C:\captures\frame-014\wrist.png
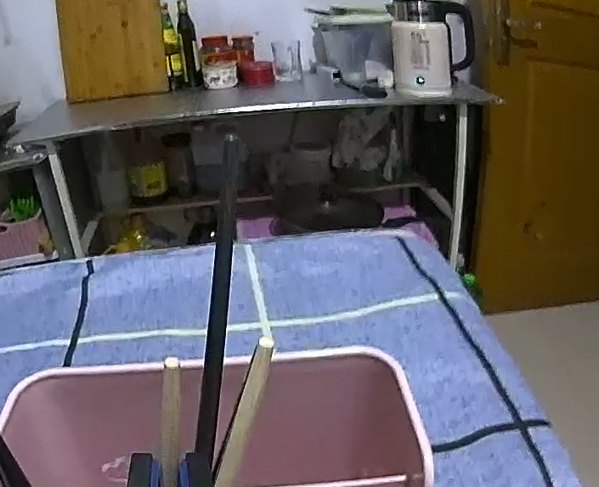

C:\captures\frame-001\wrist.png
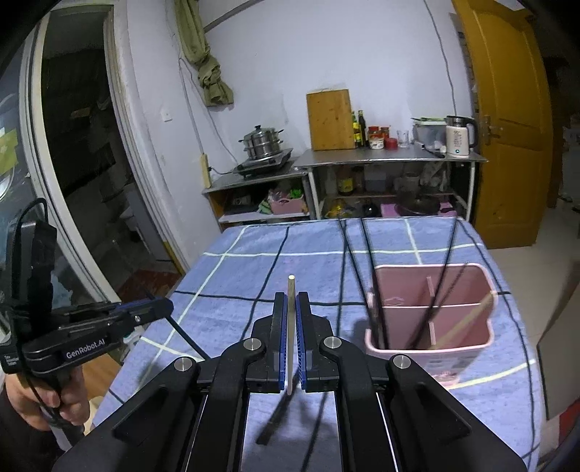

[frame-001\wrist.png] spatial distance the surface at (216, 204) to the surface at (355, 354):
5.2 feet
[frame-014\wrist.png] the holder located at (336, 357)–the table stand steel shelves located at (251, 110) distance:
3.4 feet
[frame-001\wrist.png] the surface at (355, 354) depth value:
0.2 feet
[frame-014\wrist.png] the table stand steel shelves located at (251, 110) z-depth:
3.8 feet
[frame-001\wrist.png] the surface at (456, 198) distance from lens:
3.9 feet
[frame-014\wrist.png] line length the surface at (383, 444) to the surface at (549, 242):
5.2 feet
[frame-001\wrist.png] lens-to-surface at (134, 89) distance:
2.6 feet
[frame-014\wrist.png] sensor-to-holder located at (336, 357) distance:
0.6 feet
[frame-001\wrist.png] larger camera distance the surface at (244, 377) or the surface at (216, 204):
the surface at (216, 204)
